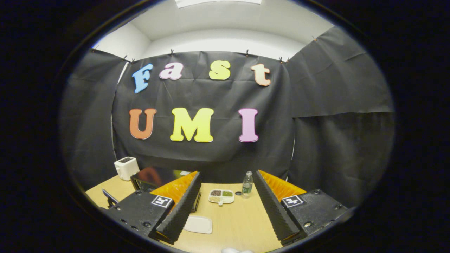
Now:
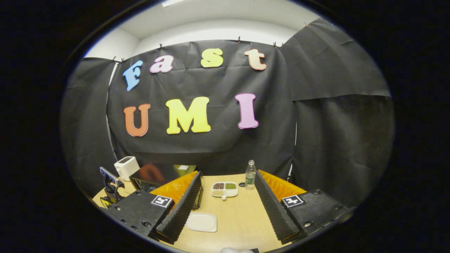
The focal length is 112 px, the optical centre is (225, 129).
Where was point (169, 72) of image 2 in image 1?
[178, 80]
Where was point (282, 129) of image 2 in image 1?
[280, 143]
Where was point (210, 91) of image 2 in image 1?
[215, 103]
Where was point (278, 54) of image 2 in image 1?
[283, 70]
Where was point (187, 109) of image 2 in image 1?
[192, 118]
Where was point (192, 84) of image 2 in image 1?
[199, 95]
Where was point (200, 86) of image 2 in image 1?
[207, 98]
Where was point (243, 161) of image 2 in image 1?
[240, 172]
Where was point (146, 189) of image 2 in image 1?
[145, 190]
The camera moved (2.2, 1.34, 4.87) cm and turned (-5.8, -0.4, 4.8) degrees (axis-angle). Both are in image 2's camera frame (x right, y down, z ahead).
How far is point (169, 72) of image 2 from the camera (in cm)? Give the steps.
In image 1: (178, 80)
Lens distortion: too large to triangulate
Depth ≈ 78.8 cm
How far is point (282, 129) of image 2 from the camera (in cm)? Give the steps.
In image 1: (280, 143)
Lens distortion: too large to triangulate
Depth ≈ 90.1 cm
